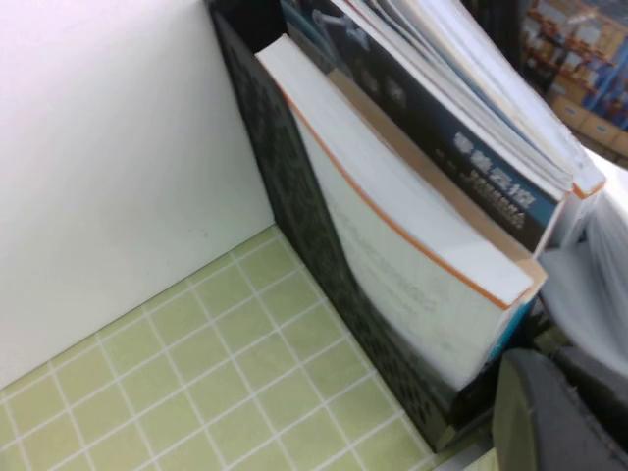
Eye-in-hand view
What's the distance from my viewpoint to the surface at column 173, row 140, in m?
0.419 meters
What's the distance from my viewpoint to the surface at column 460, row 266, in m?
0.264 meters
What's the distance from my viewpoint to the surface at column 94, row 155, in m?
0.390 meters
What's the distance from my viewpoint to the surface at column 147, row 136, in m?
0.402 meters
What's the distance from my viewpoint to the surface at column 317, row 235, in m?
0.443 meters
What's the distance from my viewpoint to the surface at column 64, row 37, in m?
0.310 meters
